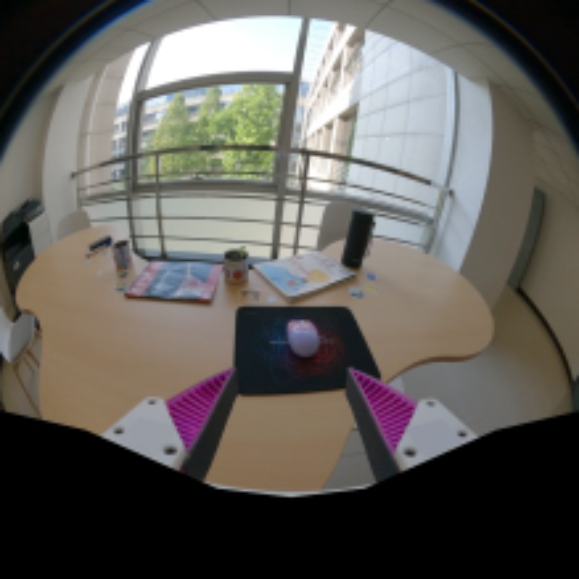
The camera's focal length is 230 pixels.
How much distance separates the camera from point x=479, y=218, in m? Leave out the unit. 1.31
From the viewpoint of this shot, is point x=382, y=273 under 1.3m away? Yes
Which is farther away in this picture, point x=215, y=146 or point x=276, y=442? point x=215, y=146
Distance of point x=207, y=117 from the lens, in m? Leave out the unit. 1.41
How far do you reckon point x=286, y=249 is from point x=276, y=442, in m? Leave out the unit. 1.88
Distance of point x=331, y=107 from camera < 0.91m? No
